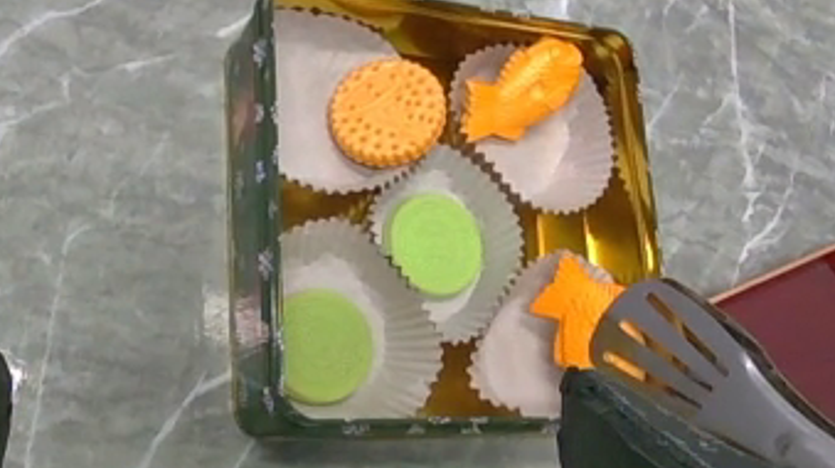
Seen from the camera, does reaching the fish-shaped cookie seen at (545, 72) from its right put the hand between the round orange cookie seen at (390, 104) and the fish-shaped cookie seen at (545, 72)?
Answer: no
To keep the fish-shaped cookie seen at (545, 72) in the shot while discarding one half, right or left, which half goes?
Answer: left
